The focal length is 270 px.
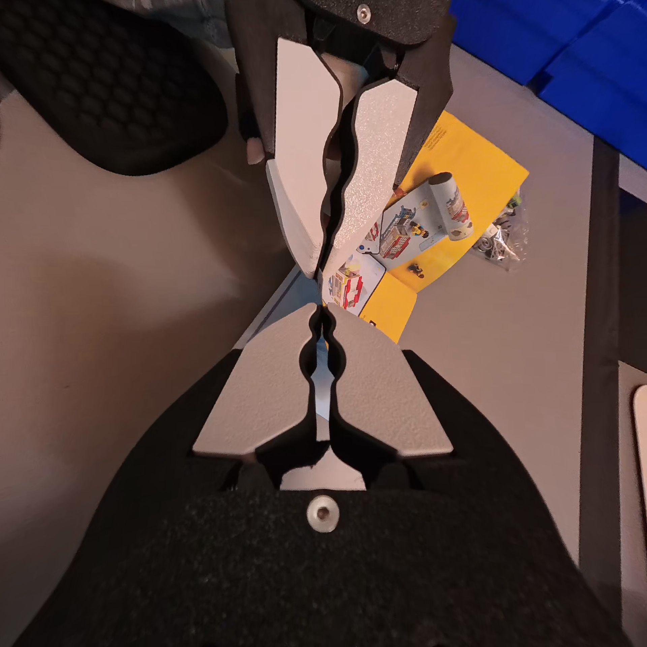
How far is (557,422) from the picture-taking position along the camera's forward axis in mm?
259

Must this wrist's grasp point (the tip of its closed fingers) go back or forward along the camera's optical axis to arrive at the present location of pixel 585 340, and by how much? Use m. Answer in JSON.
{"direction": "forward", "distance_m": 0.148}

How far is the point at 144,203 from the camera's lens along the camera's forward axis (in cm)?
21.1

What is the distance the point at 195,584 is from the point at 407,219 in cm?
22.5

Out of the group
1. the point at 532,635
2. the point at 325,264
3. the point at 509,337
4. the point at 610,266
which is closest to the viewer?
the point at 532,635

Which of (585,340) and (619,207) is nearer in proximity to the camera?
(585,340)

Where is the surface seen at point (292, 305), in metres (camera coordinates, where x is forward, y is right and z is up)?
(0.219, -0.025, 0.014)

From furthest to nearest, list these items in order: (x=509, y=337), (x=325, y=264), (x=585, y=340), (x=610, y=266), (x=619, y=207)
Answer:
(x=619, y=207)
(x=610, y=266)
(x=585, y=340)
(x=509, y=337)
(x=325, y=264)

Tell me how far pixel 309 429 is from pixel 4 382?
8.35 inches

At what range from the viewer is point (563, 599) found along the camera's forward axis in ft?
0.140

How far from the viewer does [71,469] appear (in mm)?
163

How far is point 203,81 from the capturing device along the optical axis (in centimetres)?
22.9

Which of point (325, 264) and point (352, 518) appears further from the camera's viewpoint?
point (325, 264)

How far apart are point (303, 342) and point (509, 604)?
76mm

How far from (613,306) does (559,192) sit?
152 millimetres

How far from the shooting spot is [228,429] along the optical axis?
0.069 metres

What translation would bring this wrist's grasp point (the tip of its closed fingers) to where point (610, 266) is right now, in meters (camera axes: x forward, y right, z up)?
(0.187, 0.349, 0.062)

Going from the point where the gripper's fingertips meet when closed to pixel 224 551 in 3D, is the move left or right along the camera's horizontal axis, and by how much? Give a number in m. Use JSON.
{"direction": "left", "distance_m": 0.016}

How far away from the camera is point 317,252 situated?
0.427 feet

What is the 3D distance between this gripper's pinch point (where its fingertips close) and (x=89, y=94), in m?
0.243

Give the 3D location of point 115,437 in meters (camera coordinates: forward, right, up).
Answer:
(0.172, -0.132, -0.072)

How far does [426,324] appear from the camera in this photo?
0.815 ft

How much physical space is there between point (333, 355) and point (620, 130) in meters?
0.558

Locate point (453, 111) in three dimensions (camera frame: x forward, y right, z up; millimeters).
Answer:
(326, 156, 255)

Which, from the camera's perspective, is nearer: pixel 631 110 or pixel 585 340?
pixel 585 340

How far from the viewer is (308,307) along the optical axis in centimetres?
12.1

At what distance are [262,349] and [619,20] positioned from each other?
0.507 m
